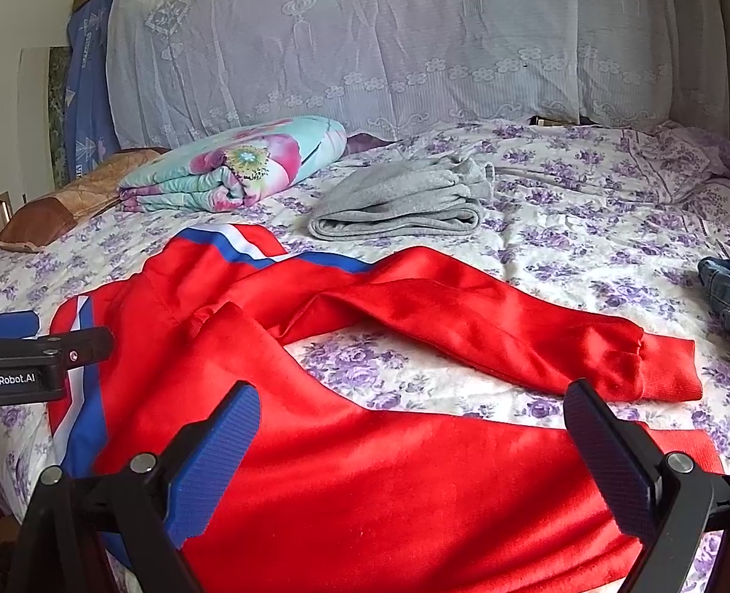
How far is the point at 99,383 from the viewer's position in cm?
23.8

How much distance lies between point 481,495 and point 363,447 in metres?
0.069

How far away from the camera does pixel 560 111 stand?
70.2 cm

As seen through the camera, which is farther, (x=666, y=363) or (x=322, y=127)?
(x=322, y=127)

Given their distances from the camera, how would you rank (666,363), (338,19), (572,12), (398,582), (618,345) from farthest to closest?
(338,19), (572,12), (618,345), (666,363), (398,582)

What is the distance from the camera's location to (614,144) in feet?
2.134

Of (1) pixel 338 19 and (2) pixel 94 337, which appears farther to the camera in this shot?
(1) pixel 338 19

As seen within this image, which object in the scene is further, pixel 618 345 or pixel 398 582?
pixel 618 345

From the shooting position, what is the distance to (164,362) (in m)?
0.287

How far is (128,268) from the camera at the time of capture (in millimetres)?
466

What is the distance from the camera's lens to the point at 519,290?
34.8cm

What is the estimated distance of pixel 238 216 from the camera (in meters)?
0.597

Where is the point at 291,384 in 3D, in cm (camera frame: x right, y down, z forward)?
(-4.4, 5.2, 21.8)

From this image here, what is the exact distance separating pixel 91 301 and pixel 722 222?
3.187 feet

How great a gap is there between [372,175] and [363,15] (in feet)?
1.773

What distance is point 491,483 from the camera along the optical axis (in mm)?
176

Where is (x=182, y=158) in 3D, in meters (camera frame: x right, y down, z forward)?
(-0.406, -0.289, 0.719)

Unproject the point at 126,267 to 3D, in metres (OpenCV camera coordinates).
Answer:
(-0.349, -0.037, 0.471)

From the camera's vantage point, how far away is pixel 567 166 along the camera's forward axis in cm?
65.3

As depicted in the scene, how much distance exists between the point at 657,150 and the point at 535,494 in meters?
0.831

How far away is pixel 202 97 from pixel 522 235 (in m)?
1.033

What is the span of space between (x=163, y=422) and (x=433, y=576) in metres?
0.157

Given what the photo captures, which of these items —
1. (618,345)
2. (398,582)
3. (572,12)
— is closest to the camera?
(398,582)
